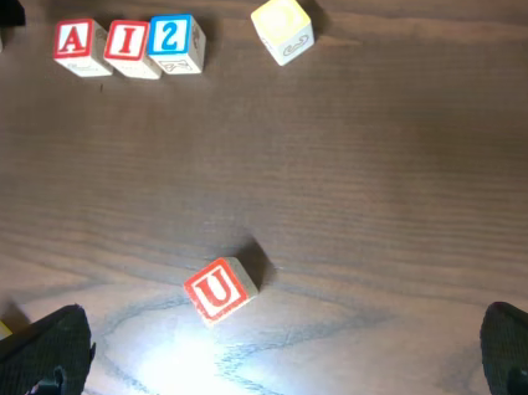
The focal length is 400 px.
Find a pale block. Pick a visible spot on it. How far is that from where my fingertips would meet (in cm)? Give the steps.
Where the fingertips would meet: at (278, 336), depth ≈ 9.5 cm
Pale block: at (127, 41), depth ≈ 27.6 cm
Forward = object depth − fingertip depth = 27.6 − 9.5 = 18.1 cm
Right of the fingertips ≈ -10.4 cm
Down from the fingertips ≈ -13.6 cm
Straight-line distance = √(forward² + right² + down²) = √(18.1² + (-10.4)² + (-13.6)²) = 24.9 cm
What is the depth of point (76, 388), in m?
0.092
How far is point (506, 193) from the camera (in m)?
0.249
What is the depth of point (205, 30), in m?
0.304
